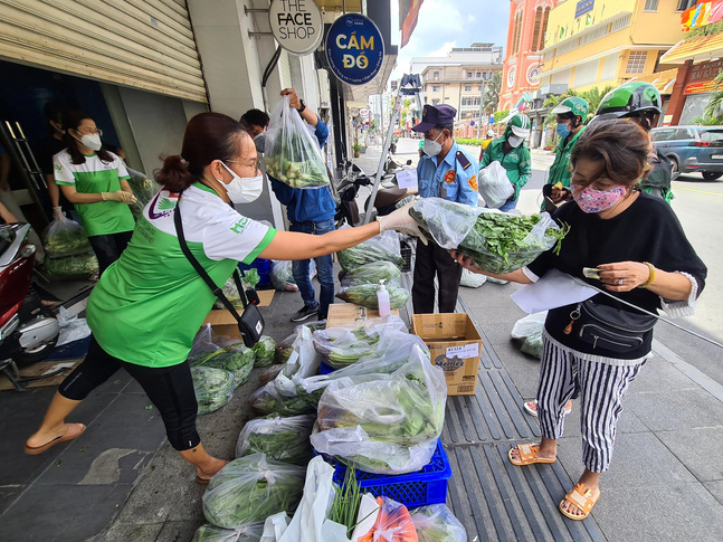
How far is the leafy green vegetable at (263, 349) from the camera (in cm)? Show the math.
Edges: (264, 335), (264, 367)
Real size ≈ 28.4 cm
Size in the image = 367 − 335 = 32 px
Focal length ≈ 360 px
Distance = focal length × real size / size in the image = 360 × 28.4 / 32 = 319.5 cm
